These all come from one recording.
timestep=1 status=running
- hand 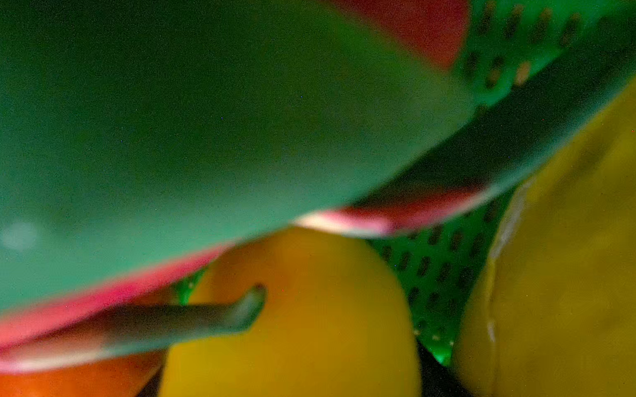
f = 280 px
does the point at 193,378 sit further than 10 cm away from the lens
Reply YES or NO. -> NO
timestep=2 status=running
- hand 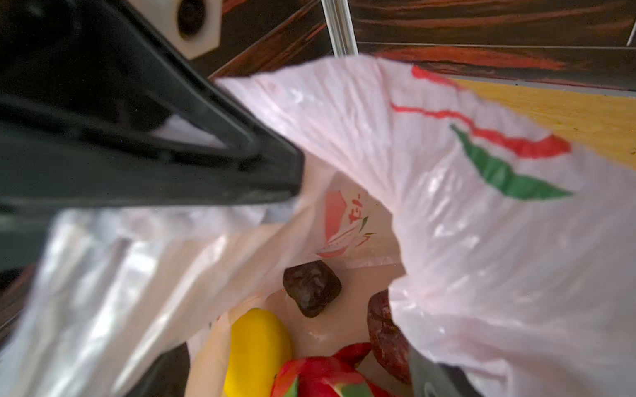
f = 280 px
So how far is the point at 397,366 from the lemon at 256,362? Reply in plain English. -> 11.8 cm or so.
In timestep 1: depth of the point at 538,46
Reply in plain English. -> 7.5 cm or so.
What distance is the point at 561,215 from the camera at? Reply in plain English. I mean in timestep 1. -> 6.6 cm, roughly.
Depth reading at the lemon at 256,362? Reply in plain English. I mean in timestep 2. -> The camera is 24.5 cm from the lemon at 256,362.
